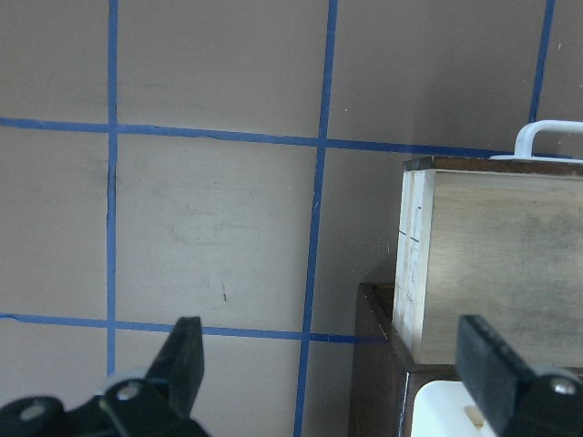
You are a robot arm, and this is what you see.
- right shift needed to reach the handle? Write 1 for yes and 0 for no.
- 1
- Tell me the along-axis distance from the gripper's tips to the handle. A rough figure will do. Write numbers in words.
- Twenty centimetres.
